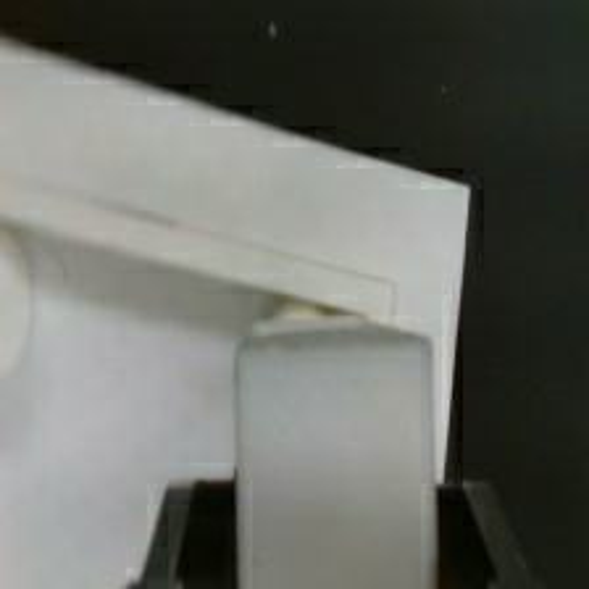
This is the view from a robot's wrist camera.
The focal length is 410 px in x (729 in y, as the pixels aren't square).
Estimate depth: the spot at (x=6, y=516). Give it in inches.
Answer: 6.1 in
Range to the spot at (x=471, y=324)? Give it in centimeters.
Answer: 16.1 cm
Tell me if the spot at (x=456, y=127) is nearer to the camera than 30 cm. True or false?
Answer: true
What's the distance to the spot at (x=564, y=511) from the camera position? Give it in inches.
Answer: 6.6 in
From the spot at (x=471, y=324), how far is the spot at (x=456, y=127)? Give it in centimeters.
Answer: 4.3 cm
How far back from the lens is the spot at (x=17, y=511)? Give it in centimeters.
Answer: 15.5 cm
